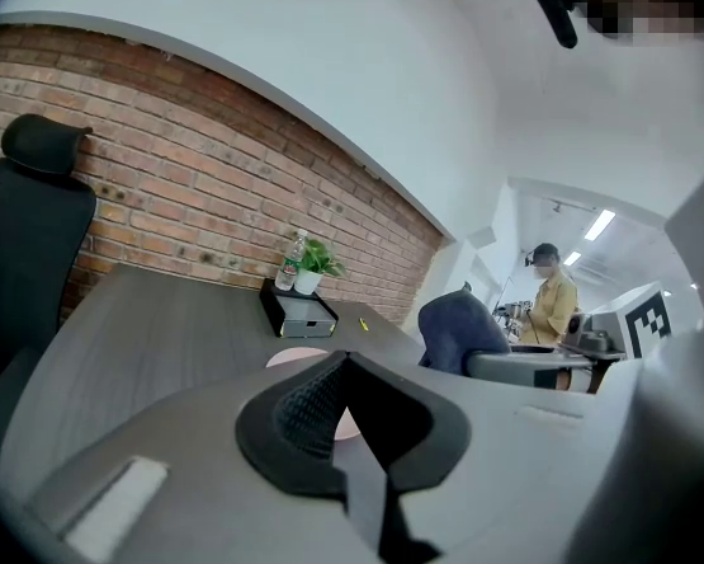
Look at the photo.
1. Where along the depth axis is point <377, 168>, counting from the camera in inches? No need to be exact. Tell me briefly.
Approximately 29 in.
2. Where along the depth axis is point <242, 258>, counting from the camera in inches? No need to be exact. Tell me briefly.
Approximately 26 in.
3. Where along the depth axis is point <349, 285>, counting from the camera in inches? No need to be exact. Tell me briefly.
Approximately 42 in.
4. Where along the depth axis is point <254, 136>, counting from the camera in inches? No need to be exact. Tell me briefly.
Approximately 19 in.
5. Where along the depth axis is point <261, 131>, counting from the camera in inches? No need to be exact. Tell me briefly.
Approximately 19 in.
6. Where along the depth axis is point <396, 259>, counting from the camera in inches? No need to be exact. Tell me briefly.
Approximately 49 in.
